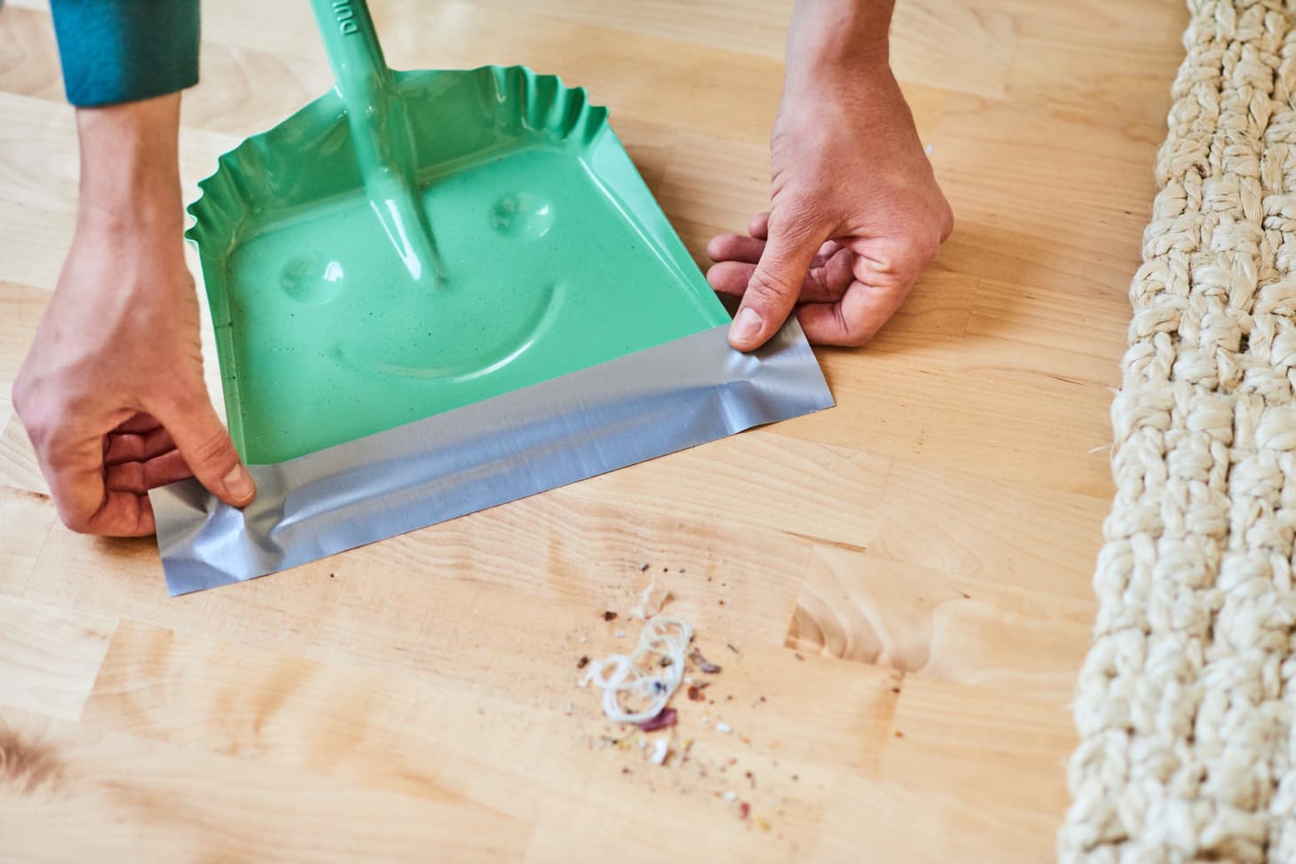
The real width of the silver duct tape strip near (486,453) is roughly 4.8cm.
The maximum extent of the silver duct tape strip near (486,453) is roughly 33.0cm.
